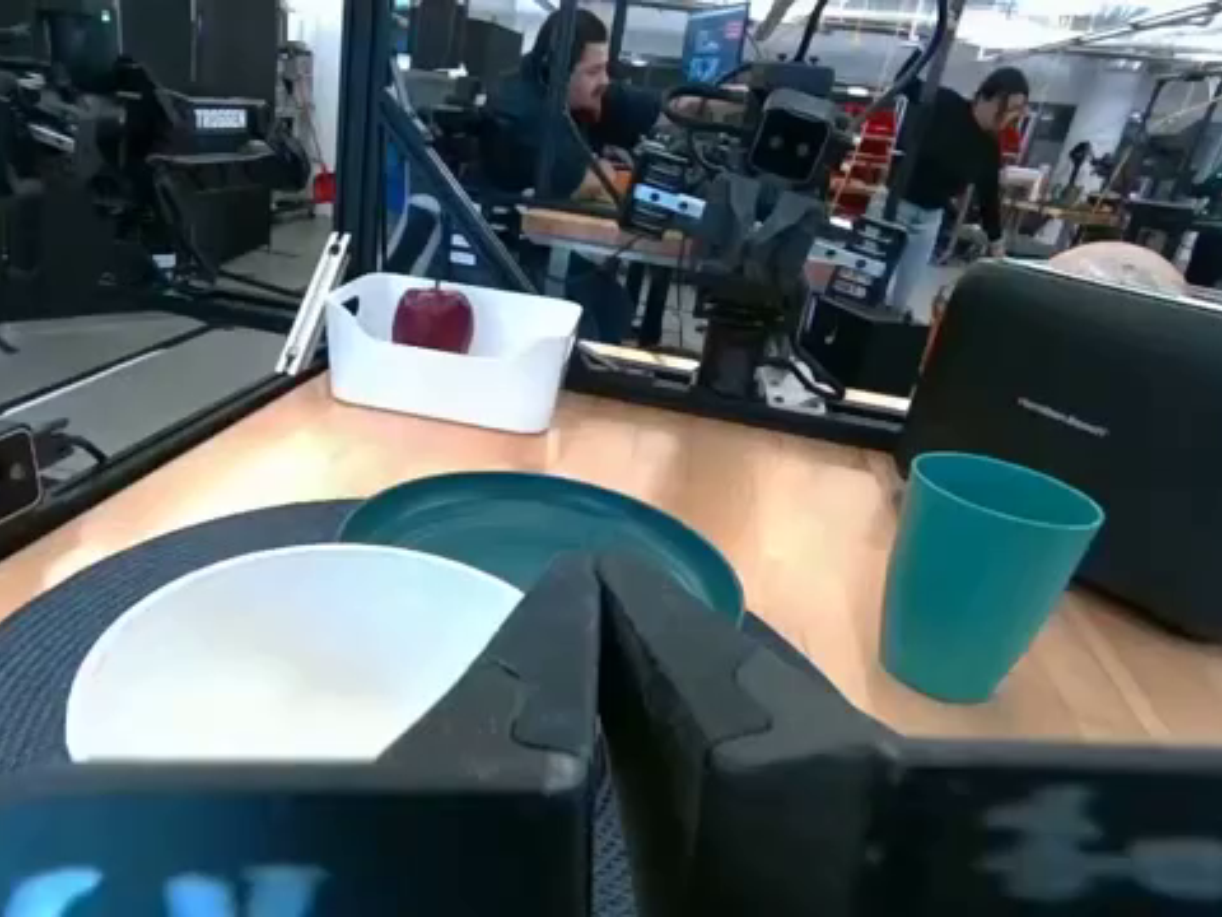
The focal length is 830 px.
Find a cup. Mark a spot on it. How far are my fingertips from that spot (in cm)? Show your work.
Where the fingertips would meet: at (575, 598), depth ≈ 10.9 cm
Cup: at (999, 523), depth ≈ 34.5 cm
Forward = object depth - fingertip depth = 34.5 - 10.9 = 23.6 cm
Right of the fingertips ≈ 20.1 cm
Down from the fingertips ≈ 0.9 cm
Distance = sqrt(forward^2 + right^2 + down^2) = sqrt(23.6^2 + 20.1^2 + 0.9^2) = 31.0 cm
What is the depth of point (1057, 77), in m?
3.614
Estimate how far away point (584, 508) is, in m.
0.478
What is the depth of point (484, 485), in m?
0.482
